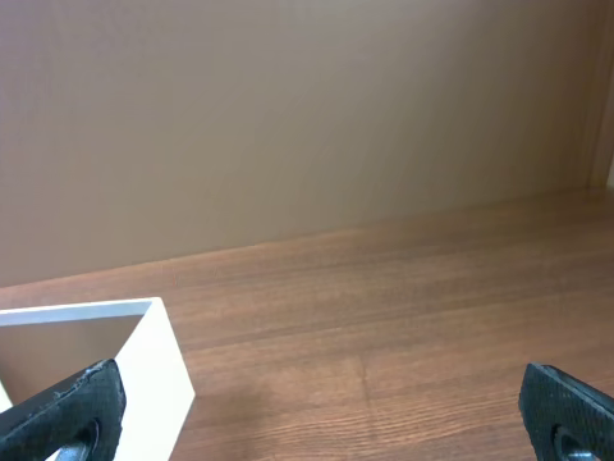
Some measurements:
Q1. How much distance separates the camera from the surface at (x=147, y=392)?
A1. Around 0.290 meters

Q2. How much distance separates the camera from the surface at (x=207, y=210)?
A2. Around 0.609 meters

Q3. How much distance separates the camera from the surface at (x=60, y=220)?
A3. Around 0.592 meters

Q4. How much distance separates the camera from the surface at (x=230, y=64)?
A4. Around 0.529 meters

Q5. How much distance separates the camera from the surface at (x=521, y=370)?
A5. Around 0.333 meters

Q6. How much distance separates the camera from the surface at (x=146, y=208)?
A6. Around 0.597 meters

